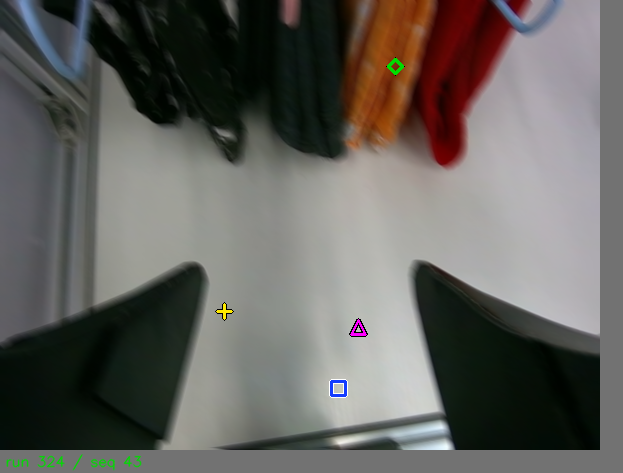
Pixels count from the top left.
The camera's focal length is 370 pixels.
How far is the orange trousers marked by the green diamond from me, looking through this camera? ~32.3 cm
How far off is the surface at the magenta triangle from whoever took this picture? ~42.4 cm
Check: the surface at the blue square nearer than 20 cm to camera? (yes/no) no
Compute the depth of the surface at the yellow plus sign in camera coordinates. ~42.9 cm
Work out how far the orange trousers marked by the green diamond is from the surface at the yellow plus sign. ~31.6 cm
